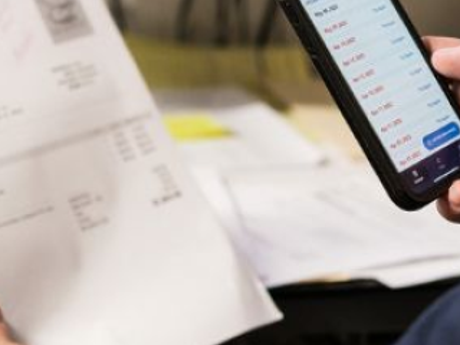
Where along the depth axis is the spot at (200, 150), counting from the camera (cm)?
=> 198.4 centimeters
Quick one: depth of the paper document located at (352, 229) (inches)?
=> 71.5 inches
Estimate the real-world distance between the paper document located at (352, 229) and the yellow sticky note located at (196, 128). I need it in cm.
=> 27.2 centimeters
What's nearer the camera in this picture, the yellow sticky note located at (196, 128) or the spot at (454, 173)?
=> The spot at (454, 173)
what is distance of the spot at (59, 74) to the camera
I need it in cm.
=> 171.0 centimeters
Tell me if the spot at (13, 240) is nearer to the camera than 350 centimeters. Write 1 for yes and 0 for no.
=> 1
